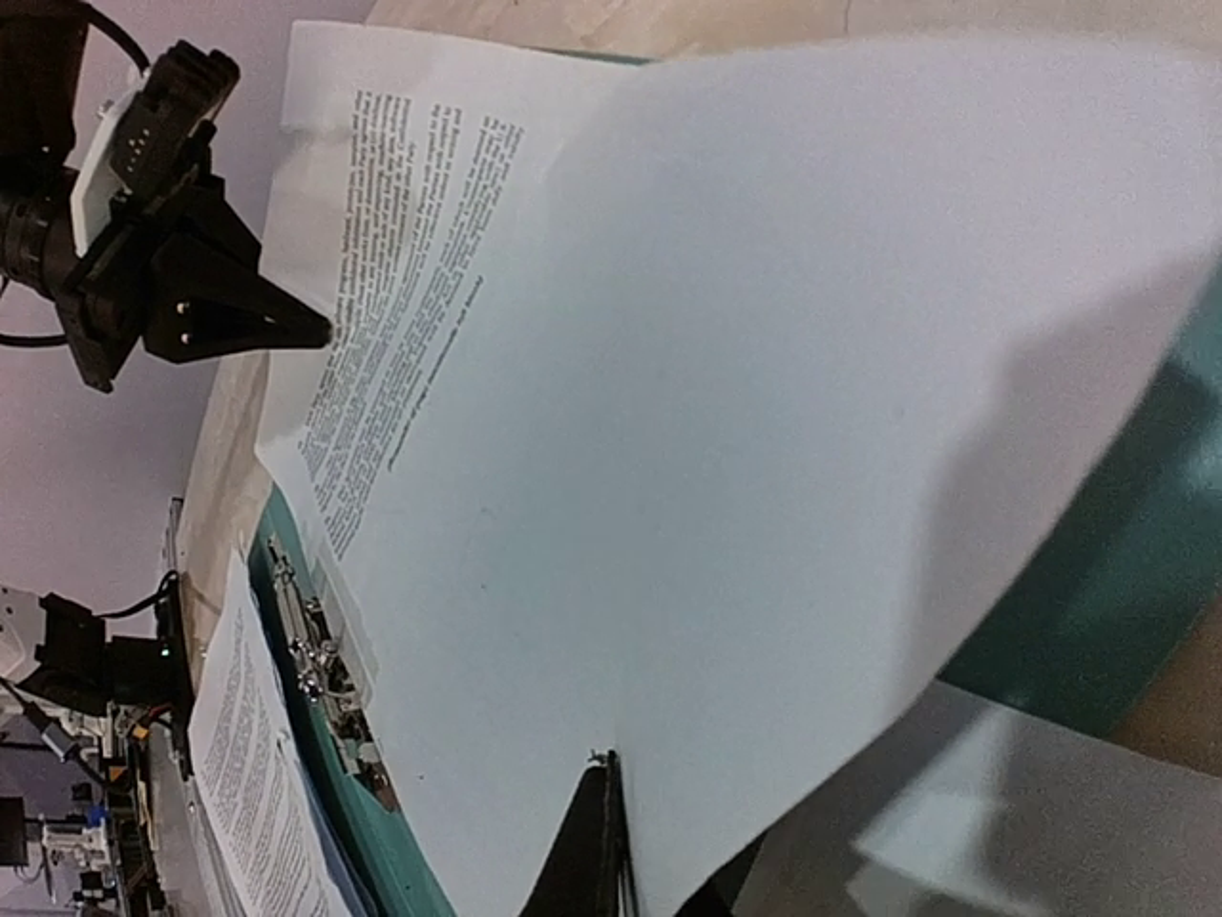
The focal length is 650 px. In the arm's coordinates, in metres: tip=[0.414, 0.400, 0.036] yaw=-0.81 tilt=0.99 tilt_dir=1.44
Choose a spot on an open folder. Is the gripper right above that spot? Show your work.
Open folder: at (1127, 554)
Where the gripper would land: (692, 773)
Offset right in the picture ~ 0.074 m
Offset up in the picture ~ 0.029 m
Picture right, in the arm's axes = (cos(yaw), sin(yaw)) = (cos(-0.81), sin(-0.81)) = (0.689, -0.724)
Picture up, in the arm's axes = (-sin(yaw), cos(yaw)) = (0.724, 0.689)
Move = offset right * picture right + offset up * picture up = 0.074 * (0.689, -0.724) + 0.029 * (0.724, 0.689) = (0.072, -0.034) m
New position = tip + move = (0.414, 0.400) + (0.072, -0.034) = (0.486, 0.366) m
Length of the move = sqrt(0.072**2 + (-0.034)**2) = 0.080 m
Lined up (within 0.02 m)? 0.080 >= 0.02, so no
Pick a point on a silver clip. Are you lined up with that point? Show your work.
Silver clip: at (325, 669)
Where the gripper would land: (692, 773)
Offset right in the picture ~ -0.163 m
Offset up in the picture ~ 0.012 m
Picture right, in the arm's axes = (cos(yaw), sin(yaw)) = (cos(-0.81), sin(-0.81)) = (0.689, -0.724)
Picture up, in the arm's axes = (-sin(yaw), cos(yaw)) = (0.724, 0.689)
Move = offset right * picture right + offset up * picture up = -0.163 * (0.689, -0.724) + 0.012 * (0.724, 0.689) = (-0.104, 0.126) m
New position = tip + move = (0.414, 0.400) + (-0.104, 0.126) = (0.310, 0.526) m
Length of the move = sqrt((-0.104)**2 + 0.126**2) = 0.163 m
Lined up (within 0.02 m)? 0.163 >= 0.02, so no
